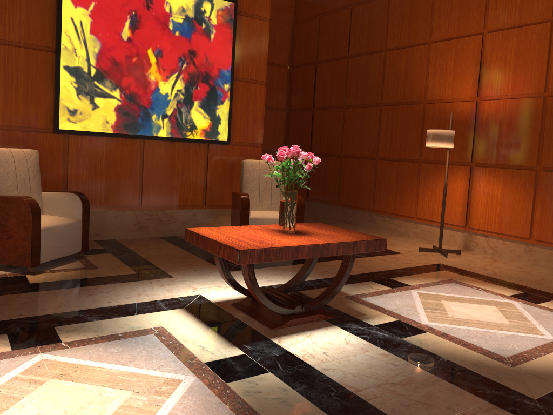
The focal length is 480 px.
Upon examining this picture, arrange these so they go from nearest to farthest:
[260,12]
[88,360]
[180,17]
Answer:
[88,360], [180,17], [260,12]

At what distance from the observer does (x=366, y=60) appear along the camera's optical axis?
7.39m

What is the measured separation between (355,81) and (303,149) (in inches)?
65.2

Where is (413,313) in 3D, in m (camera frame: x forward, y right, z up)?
(3.38, 0.97, -0.88)

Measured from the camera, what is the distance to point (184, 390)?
2.12 m

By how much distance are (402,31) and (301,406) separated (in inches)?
235

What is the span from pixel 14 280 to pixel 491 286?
12.9 ft

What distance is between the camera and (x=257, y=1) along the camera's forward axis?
6.01 meters

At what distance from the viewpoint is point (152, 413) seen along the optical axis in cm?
193

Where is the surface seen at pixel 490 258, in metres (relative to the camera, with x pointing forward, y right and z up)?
(5.57, 2.49, -0.81)

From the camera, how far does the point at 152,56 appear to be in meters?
5.26

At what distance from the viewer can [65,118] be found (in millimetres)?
4822

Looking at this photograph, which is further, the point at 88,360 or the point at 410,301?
the point at 410,301

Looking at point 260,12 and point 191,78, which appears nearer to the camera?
point 191,78

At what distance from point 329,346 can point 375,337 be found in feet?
1.12

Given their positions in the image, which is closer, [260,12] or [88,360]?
[88,360]

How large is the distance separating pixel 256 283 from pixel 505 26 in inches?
181

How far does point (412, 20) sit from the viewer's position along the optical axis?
21.9 ft

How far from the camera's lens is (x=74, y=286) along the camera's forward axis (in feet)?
11.6

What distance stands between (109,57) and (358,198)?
4.22 m

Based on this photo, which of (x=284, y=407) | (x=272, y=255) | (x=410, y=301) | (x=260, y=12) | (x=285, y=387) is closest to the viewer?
(x=284, y=407)

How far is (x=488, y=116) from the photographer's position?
5.72 m

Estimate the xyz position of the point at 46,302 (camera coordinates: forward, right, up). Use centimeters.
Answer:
(315, -151, -75)
